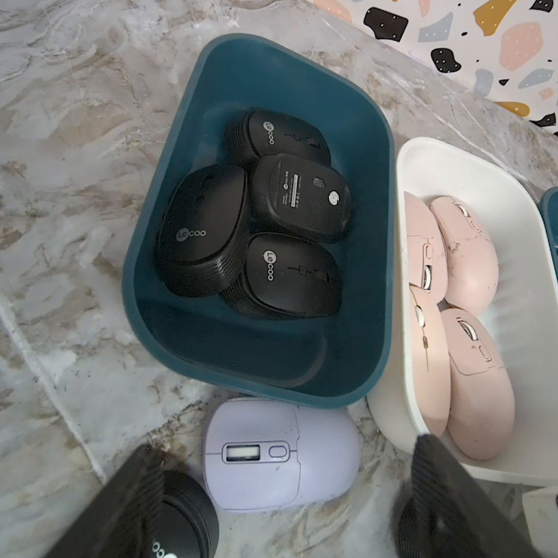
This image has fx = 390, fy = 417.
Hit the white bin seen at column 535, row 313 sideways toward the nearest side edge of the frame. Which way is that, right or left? Right.
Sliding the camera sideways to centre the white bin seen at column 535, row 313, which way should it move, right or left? Right.
